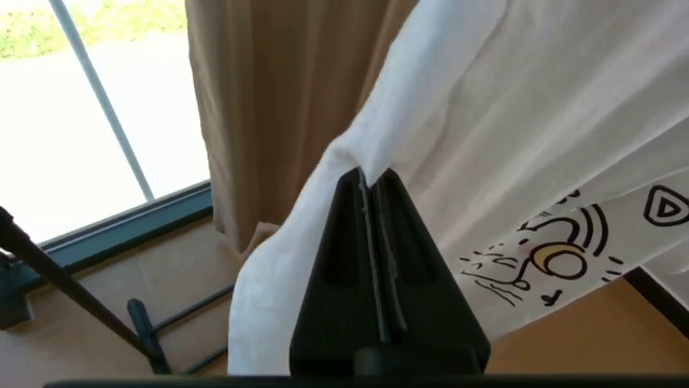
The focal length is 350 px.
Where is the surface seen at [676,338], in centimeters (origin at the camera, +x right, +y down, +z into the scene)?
(138.5, 59.3, 142.9)

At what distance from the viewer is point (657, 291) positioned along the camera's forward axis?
1.497 meters

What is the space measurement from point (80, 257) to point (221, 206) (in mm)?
511

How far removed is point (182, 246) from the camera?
1.248 m

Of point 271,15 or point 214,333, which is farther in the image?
point 214,333

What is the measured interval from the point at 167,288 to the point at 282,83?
0.804 meters

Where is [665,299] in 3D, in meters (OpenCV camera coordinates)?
(1.397, 0.447, 1.485)

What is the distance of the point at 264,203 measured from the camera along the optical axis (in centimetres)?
120.0

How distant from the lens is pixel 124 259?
1189 millimetres

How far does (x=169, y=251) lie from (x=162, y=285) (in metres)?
0.123

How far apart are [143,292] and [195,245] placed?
220mm

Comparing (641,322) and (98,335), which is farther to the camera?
(641,322)

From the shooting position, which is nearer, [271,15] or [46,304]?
[271,15]

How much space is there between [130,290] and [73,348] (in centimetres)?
20.6

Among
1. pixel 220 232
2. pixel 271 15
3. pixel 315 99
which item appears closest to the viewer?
pixel 271 15

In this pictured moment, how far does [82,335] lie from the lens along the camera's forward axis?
1.039 m

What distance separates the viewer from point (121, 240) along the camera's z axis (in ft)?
3.841

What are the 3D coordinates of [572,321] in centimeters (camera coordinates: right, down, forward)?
(93.3, 51.0, 139.2)

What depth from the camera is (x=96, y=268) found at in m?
1.156

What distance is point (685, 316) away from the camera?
1.446m

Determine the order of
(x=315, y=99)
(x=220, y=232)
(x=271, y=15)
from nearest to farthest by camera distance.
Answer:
(x=271, y=15) < (x=315, y=99) < (x=220, y=232)

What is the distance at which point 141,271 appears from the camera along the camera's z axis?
46.22 inches

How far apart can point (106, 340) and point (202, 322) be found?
0.900ft
